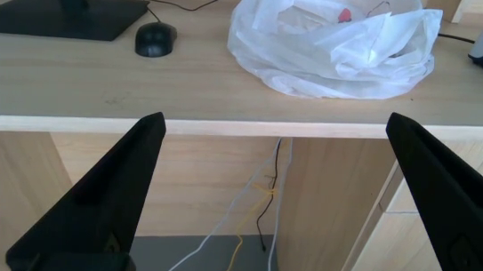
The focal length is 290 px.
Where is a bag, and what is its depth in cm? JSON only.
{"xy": [338, 34], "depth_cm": 30.9}
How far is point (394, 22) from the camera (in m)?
0.333
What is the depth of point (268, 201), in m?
1.081
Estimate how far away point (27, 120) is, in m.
0.280
